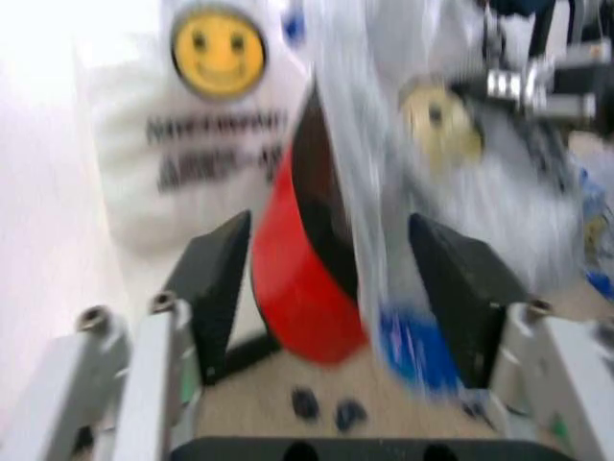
<question>The spot at (127, 288) vs the spot at (71, 60), which is nearer the lens?</question>
<answer>That would be the spot at (71, 60).</answer>
<question>the camera and the spot at (47, 248) more than 7in apart? Reply YES or NO.</question>
<answer>YES</answer>
<question>I want to know how far the spot at (236, 113) is from the camera. No need to be exact.</question>
<answer>Approximately 17in.</answer>
